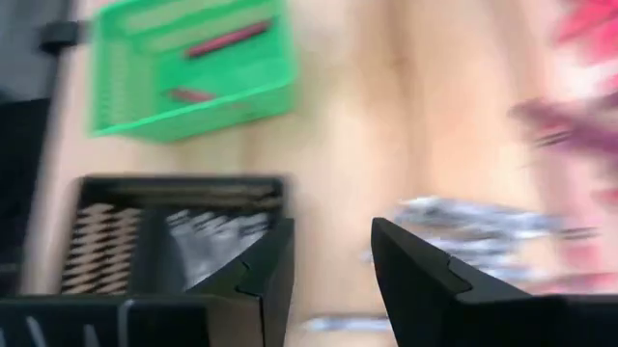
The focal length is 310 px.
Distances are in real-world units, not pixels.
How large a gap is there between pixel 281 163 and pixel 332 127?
48 mm

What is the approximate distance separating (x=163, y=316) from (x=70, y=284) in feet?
0.738

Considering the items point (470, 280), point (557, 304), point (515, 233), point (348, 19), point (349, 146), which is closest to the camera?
point (557, 304)

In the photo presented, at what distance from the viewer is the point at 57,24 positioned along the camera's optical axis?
322 mm

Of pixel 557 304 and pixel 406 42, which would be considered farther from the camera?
pixel 406 42

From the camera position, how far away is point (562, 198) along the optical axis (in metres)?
0.197

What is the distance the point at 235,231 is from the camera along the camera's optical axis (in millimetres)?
220

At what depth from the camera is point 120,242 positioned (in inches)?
9.29

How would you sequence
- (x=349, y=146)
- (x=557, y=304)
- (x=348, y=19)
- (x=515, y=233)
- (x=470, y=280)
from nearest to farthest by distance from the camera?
1. (x=557, y=304)
2. (x=470, y=280)
3. (x=515, y=233)
4. (x=349, y=146)
5. (x=348, y=19)

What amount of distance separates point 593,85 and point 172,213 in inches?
12.47

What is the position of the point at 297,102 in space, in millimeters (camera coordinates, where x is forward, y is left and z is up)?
(253, 9, 59)

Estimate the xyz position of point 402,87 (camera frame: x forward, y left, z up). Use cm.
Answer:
(23.8, -7.1, 6.7)

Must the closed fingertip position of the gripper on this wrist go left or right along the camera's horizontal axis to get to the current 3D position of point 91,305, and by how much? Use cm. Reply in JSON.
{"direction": "left", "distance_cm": 3.5}

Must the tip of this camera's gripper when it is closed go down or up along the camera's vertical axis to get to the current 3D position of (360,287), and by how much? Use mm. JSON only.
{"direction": "down", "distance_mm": 56}

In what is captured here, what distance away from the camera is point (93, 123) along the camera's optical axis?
21.5 centimetres

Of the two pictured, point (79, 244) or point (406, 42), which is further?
point (406, 42)

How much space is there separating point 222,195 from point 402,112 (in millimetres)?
142

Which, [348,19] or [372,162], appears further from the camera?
[348,19]

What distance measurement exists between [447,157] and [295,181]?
0.358 feet

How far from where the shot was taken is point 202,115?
0.712 feet

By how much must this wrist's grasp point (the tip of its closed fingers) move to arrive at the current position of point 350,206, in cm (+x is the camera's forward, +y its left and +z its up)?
(11.3, -1.9, -0.4)

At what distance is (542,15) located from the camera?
230 millimetres

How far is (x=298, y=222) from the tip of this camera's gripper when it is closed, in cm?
12.0

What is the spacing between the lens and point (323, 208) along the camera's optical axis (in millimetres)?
226

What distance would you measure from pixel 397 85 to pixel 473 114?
58mm

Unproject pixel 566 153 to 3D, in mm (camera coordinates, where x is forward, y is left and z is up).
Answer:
(203, -168, 14)

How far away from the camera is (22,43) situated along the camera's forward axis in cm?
33.3
